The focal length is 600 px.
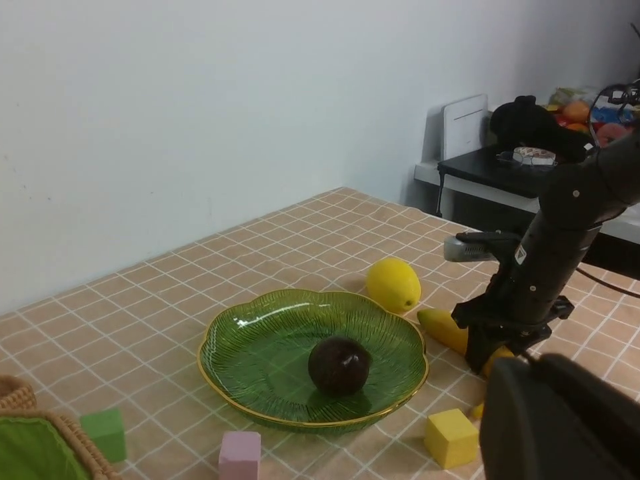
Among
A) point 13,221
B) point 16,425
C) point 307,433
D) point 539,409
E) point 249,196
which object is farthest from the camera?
point 249,196

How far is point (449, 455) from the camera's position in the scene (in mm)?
530

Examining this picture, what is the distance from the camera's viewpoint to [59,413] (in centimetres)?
57.7

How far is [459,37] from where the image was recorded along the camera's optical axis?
1.308m

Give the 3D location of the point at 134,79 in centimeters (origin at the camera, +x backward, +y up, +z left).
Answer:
(-75.6, 20.3, 23.5)

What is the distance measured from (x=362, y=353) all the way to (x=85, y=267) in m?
0.413

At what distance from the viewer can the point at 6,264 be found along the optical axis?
71.4 cm

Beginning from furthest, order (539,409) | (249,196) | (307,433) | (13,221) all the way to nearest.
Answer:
(249,196), (13,221), (307,433), (539,409)

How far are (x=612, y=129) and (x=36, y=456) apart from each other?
149.2cm

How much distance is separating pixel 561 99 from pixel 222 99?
4.124 ft

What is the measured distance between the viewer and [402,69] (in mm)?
1197

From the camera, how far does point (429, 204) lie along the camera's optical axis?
1.456 m

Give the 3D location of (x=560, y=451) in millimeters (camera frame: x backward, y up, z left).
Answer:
(-86, -30, -34)

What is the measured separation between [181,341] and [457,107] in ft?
3.108

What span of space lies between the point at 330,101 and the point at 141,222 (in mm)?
416

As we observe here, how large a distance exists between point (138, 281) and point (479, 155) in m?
0.920

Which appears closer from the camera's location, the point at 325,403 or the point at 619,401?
the point at 619,401

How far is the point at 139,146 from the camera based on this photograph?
796 millimetres

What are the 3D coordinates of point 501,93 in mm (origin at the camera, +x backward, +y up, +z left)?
(-1558, 371, -458)

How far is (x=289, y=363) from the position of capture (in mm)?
653

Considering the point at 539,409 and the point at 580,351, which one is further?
the point at 580,351

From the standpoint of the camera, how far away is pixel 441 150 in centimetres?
141.5

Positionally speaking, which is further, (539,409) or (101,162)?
(101,162)
